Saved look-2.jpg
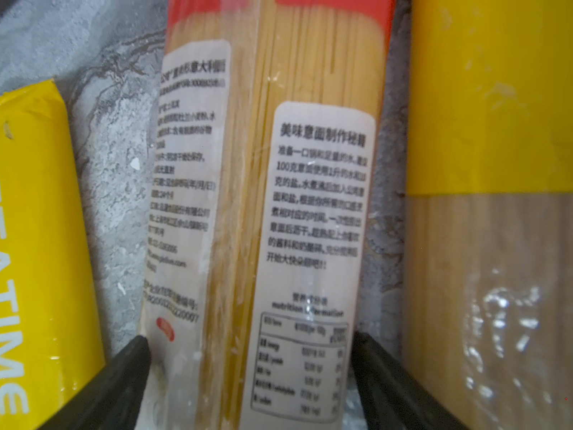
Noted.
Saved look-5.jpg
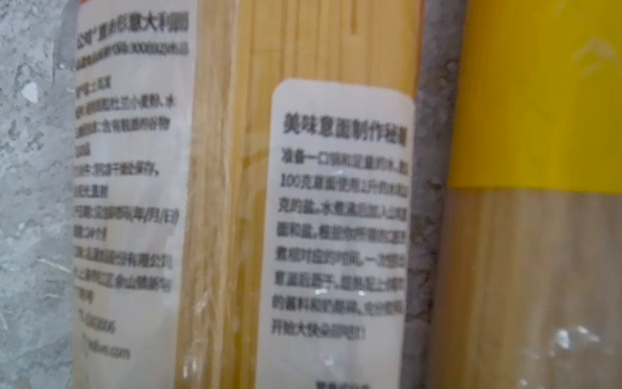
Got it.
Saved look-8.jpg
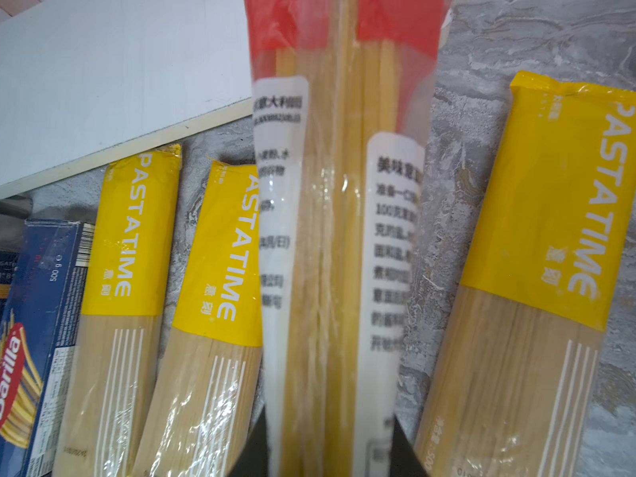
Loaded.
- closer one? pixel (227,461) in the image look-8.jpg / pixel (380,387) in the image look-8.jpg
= pixel (380,387) in the image look-8.jpg
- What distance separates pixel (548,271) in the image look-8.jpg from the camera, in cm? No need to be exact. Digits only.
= 17
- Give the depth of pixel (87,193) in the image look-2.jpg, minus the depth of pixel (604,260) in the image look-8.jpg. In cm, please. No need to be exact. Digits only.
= -5
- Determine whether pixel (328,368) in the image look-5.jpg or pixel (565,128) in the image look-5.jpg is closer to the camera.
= pixel (328,368) in the image look-5.jpg
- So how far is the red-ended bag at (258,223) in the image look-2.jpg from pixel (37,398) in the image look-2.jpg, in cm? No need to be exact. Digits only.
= 13
